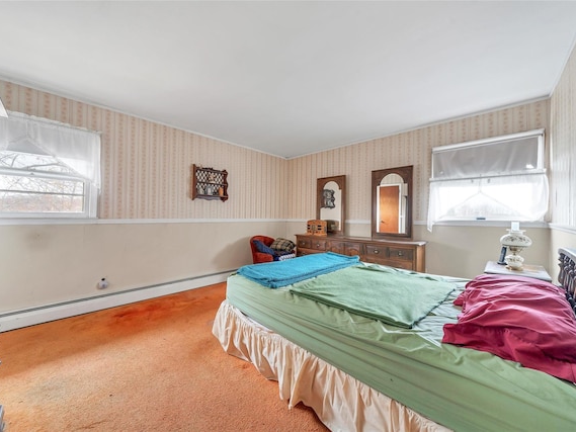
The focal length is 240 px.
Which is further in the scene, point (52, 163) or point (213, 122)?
point (213, 122)

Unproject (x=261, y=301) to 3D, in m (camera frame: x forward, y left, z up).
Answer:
(1.79, 0.20, -0.65)

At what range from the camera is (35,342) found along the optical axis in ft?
7.04

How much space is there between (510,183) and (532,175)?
196mm

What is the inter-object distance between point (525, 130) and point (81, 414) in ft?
15.4

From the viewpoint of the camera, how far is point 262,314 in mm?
1770

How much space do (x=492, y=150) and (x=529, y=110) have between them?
504 millimetres

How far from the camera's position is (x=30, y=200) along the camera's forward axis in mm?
2521

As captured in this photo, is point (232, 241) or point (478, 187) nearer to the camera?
point (478, 187)

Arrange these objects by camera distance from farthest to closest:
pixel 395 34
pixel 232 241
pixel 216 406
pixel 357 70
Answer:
pixel 232 241 > pixel 357 70 > pixel 395 34 > pixel 216 406

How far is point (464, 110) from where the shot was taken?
2957mm

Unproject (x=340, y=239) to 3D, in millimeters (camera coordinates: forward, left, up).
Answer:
(3840, -844, -375)

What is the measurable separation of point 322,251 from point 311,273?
1.97 metres

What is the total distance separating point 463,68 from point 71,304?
185 inches

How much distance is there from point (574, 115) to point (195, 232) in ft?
14.1

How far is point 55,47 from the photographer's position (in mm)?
1875

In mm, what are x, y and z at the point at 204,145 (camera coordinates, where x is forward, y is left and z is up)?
(3908, 1372, 1168)

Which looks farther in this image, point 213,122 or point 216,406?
point 213,122

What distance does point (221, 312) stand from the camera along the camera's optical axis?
221cm

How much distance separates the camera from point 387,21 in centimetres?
164

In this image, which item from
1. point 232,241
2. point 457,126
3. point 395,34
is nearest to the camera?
point 395,34

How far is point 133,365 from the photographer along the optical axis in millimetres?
1849

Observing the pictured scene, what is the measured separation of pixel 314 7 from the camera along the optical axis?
5.01 ft
